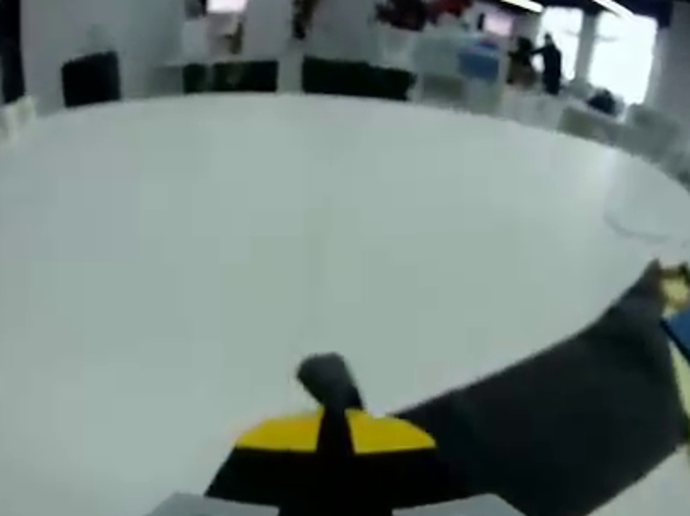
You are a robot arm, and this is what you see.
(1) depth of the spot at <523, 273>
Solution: 309 mm
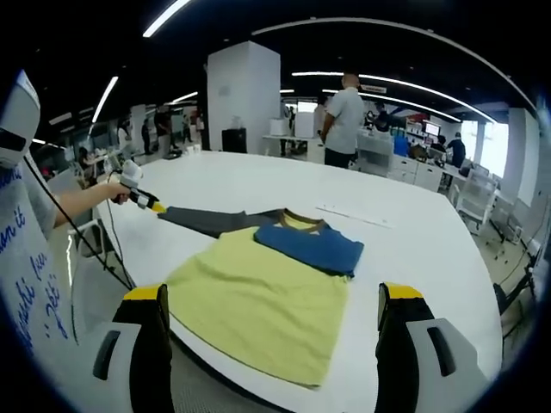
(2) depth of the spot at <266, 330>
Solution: 255 mm
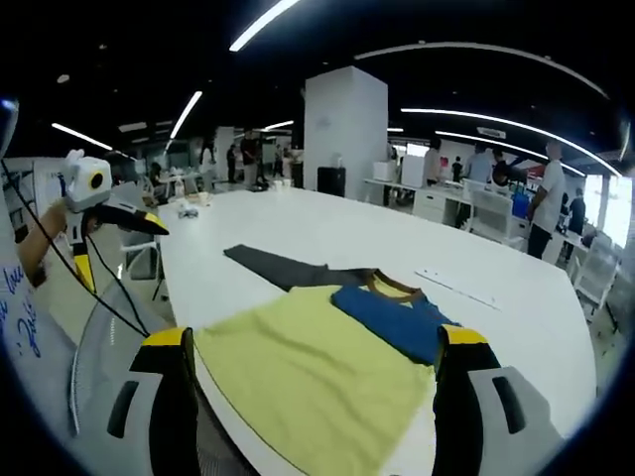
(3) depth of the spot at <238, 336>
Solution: 330 mm
